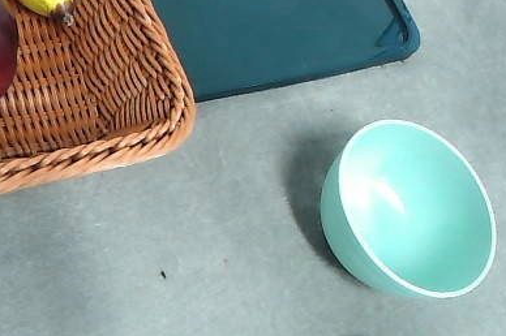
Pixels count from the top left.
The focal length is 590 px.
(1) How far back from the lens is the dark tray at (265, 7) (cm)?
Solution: 46.4 cm.
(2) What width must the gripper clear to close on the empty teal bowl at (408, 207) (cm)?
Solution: The empty teal bowl at (408, 207): about 12.0 cm.
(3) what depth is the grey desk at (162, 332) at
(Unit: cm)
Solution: 33.8 cm.
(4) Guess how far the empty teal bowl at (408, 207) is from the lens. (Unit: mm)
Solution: 438 mm from the camera.
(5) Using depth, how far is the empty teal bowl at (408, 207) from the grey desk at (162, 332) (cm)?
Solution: 21.5 cm or so.
